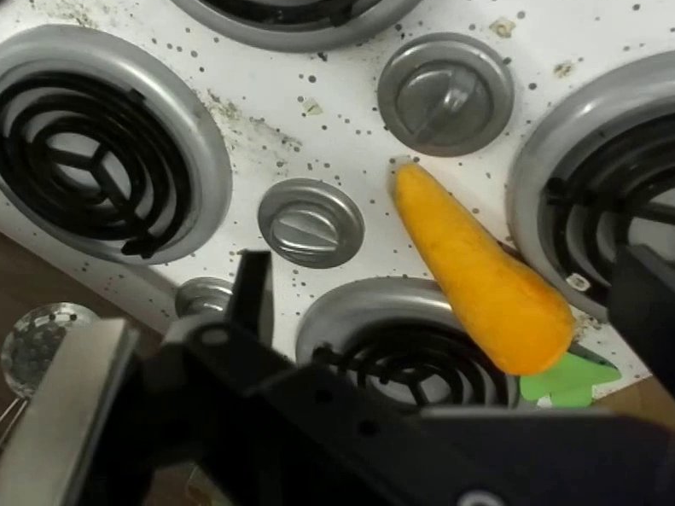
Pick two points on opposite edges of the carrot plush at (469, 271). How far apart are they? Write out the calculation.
True size ≈ 10.1 cm
Endpoints: (393, 195), (558, 360)
Size in pixels = √((558 - 393)² + (360 - 195)²) = 233 px
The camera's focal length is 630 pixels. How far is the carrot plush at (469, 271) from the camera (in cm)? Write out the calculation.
Distance = focal length × true size / size in pixels = 630 × 10.1 / 233 = 27.3 cm
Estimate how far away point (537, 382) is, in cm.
32.7
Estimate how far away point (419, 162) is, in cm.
27.8
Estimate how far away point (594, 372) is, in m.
0.319
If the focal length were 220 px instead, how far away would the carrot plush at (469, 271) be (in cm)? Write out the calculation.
Distance = focal length × true size / size in pixels = 220 × 10.1 / 233 = 9.5 cm
